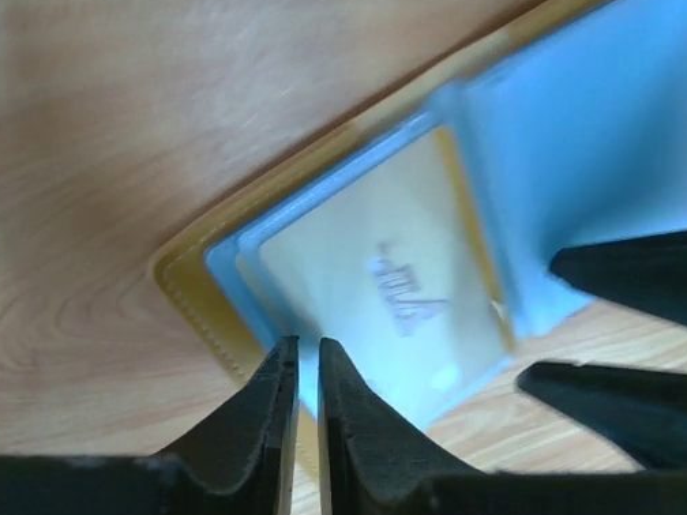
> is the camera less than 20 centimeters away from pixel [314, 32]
yes
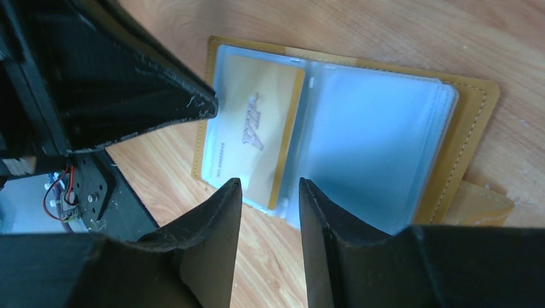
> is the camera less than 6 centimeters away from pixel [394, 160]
no
